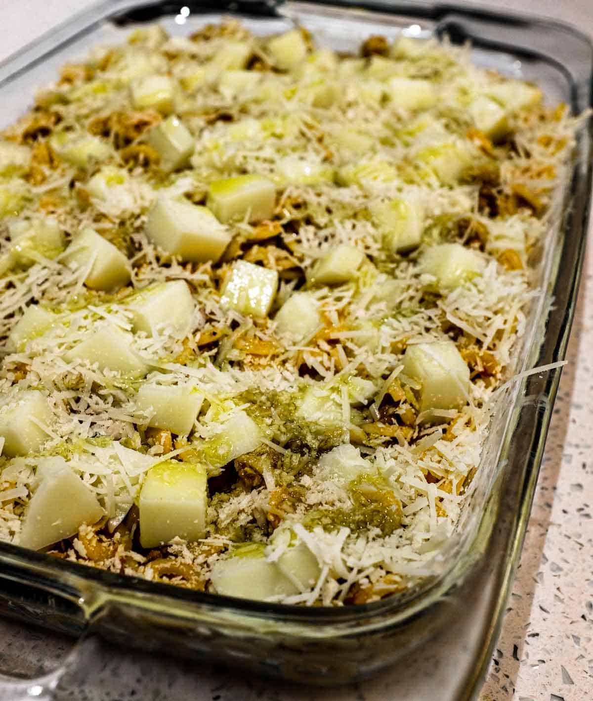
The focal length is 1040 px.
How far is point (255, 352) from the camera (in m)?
0.351
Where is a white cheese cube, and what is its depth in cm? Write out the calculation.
Position in the image: (250, 578)
Edge pixels: (211, 573), (297, 588)
Span in pixels = sqrt((297 - 211)^2 + (588 - 573)^2) = 87 px
True span: about 2.4 cm
Distance from the camera = focal length * true span / span in pixels = 1040 * 2.4 / 87 = 28.7 cm
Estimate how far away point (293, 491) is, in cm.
30.7
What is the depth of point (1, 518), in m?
0.298
